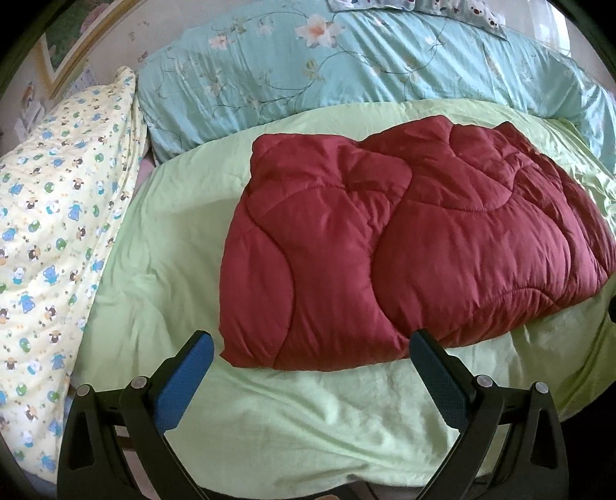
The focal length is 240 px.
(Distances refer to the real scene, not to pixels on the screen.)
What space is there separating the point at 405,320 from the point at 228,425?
0.661 ft

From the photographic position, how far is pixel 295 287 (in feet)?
0.609

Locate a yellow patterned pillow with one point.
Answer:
[50, 230]

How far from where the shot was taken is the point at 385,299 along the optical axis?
0.524 ft

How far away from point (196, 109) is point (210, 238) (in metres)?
0.458

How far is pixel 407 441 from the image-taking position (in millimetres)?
159

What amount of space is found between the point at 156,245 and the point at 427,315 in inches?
18.37

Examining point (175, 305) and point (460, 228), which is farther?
point (175, 305)

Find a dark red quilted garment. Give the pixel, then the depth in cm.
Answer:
(404,246), 17.1 cm

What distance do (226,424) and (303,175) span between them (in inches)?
10.96

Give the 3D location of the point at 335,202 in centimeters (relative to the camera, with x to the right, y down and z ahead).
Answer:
(2.3, -5.4, 21.4)

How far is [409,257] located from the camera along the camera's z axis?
0.543ft

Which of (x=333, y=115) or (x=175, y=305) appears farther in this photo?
(x=333, y=115)

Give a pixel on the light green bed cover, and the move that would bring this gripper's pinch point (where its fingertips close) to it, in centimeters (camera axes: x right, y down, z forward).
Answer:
[161,269], offset (-25.6, -2.1, 22.6)

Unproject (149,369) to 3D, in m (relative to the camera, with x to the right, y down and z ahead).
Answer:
(-0.207, 0.139, 0.235)

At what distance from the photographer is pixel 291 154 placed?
27.3cm

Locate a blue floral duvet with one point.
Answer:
(366, 69)

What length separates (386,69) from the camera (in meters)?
0.448

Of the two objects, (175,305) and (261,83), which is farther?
(261,83)

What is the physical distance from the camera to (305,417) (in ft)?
0.636

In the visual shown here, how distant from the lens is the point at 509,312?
0.455 ft
